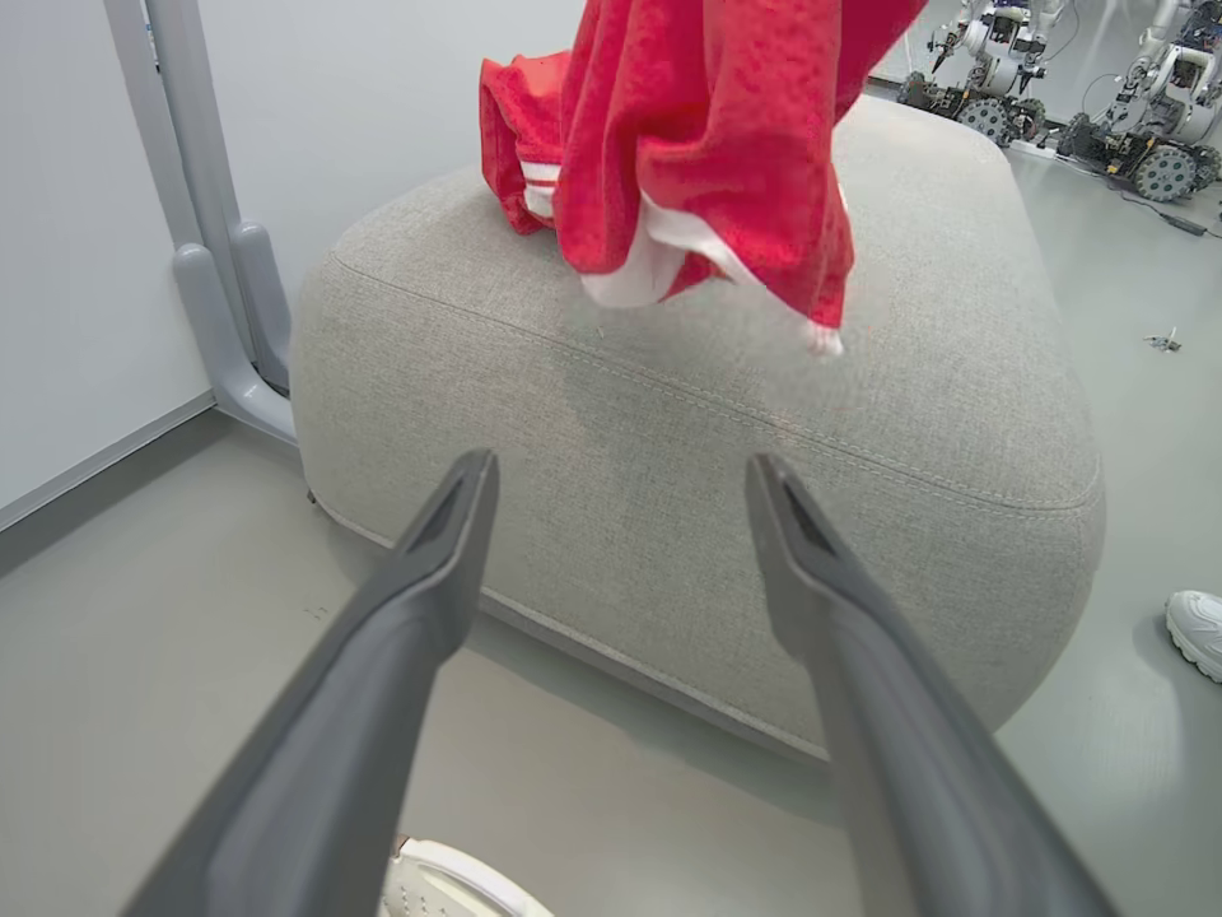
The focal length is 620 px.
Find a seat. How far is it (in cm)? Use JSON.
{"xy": [681, 422], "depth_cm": 34.4}
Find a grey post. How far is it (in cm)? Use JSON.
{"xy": [210, 256], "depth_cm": 59.3}
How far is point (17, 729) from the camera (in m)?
0.445
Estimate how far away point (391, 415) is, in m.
0.409
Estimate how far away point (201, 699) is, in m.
0.485
